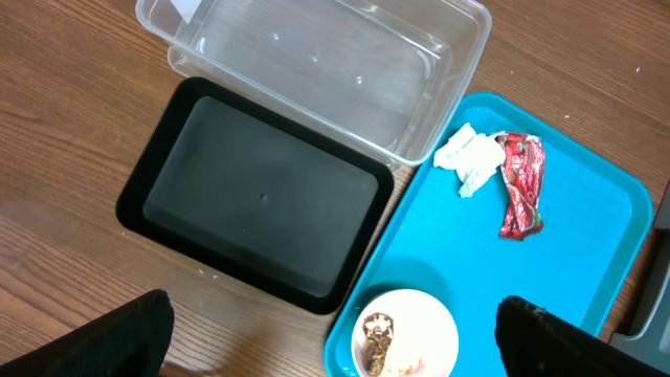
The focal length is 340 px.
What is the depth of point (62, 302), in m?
0.388
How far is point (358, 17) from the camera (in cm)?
43.6
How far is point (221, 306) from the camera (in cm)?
40.3
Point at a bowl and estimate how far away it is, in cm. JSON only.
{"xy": [408, 333], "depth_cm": 40.4}
